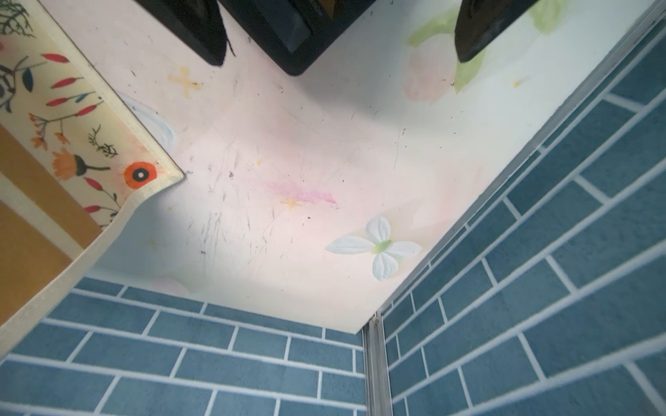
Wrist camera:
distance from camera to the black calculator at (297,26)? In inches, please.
5.2

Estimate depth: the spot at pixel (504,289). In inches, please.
10.1

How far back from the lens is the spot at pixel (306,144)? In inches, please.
8.5

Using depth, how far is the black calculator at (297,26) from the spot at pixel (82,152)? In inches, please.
7.4

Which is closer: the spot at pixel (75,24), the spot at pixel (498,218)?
spot at pixel (75,24)

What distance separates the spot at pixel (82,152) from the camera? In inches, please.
7.0

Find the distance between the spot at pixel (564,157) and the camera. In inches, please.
9.2

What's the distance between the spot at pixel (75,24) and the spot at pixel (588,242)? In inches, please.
16.8

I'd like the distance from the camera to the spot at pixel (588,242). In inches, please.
7.6

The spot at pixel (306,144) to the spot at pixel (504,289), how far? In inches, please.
10.1

